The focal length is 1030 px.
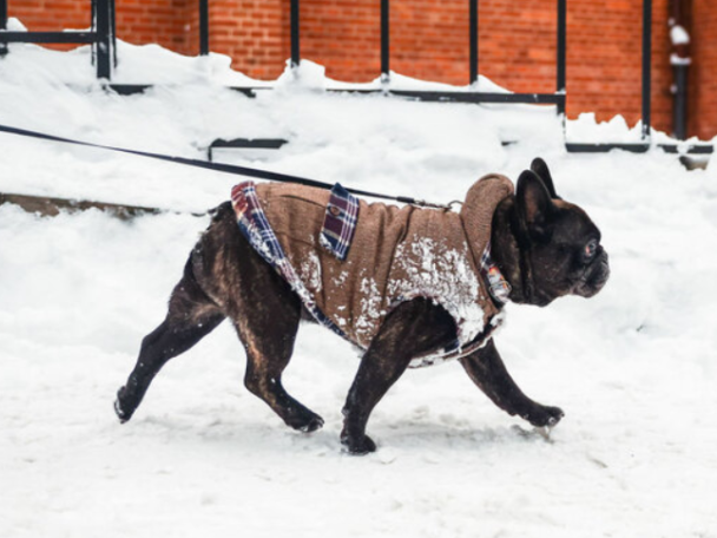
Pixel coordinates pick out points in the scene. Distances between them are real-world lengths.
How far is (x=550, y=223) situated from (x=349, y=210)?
0.68 metres

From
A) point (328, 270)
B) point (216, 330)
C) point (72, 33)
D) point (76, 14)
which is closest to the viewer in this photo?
point (328, 270)

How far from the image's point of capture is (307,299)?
3.45 meters

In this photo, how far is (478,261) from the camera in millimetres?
3437

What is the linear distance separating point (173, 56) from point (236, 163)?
90 centimetres

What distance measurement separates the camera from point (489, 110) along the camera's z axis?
631cm

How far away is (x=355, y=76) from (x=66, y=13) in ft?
10.3

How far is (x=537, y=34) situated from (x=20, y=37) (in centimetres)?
815

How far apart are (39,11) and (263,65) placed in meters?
2.31

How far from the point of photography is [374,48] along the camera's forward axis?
11.6 metres

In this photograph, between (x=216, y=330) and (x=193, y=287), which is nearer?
(x=193, y=287)

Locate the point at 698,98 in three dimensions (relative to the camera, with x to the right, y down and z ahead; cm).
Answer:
(447, -224, 1342)

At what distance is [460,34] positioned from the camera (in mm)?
12129

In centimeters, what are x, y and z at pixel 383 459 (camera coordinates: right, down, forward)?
(8, 62, 333)

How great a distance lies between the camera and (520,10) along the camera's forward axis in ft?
40.9

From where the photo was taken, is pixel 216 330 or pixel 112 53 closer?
pixel 216 330

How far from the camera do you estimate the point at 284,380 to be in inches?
175

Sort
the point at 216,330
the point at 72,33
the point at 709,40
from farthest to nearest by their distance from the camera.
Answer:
the point at 709,40 > the point at 72,33 > the point at 216,330

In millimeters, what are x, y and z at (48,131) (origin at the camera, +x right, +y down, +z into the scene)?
(-1656, -735, 5568)

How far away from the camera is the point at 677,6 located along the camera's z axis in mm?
13405

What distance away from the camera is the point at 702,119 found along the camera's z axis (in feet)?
43.9

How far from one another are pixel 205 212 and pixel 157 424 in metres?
1.80
